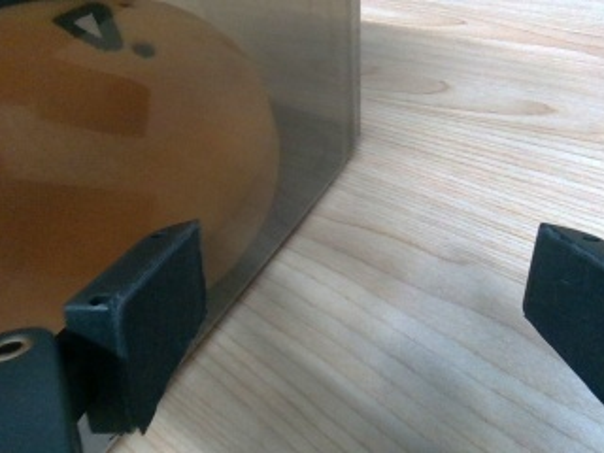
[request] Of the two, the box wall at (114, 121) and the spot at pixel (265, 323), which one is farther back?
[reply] the spot at pixel (265, 323)
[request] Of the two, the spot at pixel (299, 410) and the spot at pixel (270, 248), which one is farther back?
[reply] the spot at pixel (270, 248)
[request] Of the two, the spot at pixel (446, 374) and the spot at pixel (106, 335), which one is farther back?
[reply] the spot at pixel (446, 374)
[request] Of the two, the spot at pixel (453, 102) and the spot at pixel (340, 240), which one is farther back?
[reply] the spot at pixel (453, 102)
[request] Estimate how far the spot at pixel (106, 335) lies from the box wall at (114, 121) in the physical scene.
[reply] about 5.0 centimeters
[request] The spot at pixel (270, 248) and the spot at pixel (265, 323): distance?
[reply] about 2.9 centimeters
